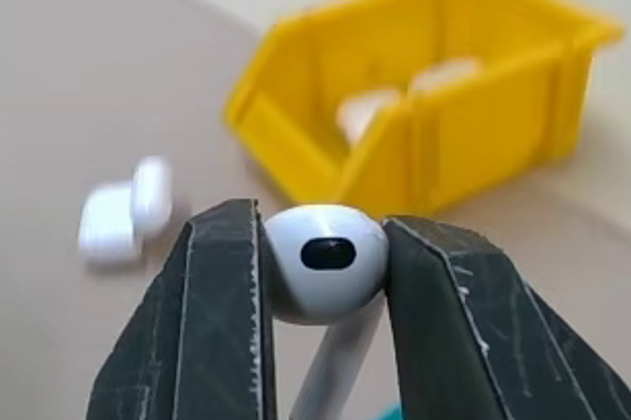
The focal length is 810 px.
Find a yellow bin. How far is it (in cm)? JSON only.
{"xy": [447, 142], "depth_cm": 36.8}
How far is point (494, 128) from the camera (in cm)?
37.9
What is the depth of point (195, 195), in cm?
43.0
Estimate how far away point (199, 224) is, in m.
0.088
